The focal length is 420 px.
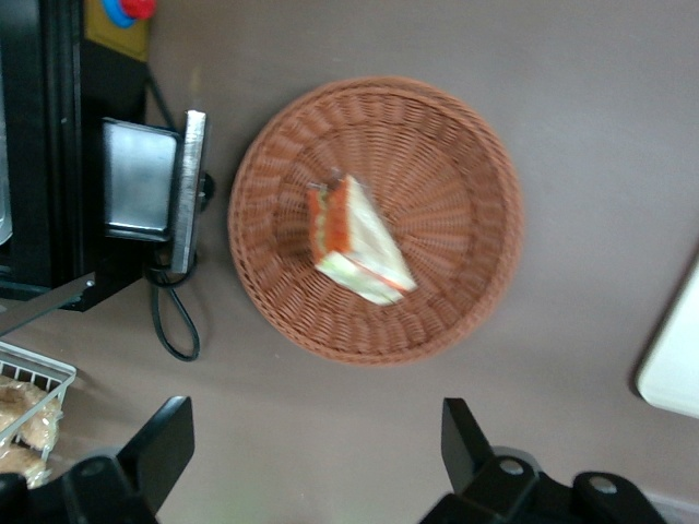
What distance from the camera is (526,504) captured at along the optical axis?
93 mm

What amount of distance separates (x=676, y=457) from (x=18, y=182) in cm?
79.0

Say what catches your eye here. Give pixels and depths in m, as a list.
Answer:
- basket [459, 218]: 0.460 m
- sandwich [354, 241]: 0.354 m
- tray [673, 360]: 0.512 m

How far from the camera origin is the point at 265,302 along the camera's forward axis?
0.446m

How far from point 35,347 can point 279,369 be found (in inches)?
11.98

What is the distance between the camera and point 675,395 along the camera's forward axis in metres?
0.523

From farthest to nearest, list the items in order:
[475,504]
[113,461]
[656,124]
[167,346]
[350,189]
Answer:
[167,346]
[656,124]
[350,189]
[113,461]
[475,504]

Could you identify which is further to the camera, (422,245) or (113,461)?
(422,245)

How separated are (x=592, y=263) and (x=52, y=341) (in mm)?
656

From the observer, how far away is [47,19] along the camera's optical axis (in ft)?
1.002

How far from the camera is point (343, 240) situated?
35.5 centimetres

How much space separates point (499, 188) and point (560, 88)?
0.131m

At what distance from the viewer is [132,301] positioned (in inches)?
19.89

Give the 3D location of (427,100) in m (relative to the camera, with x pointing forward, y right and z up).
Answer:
(0.385, 0.068, 0.152)

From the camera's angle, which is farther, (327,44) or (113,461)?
(327,44)

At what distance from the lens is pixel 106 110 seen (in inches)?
14.60

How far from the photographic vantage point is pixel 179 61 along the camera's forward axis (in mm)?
432

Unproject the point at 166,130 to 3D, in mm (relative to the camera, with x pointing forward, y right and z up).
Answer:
(401, -177, 131)
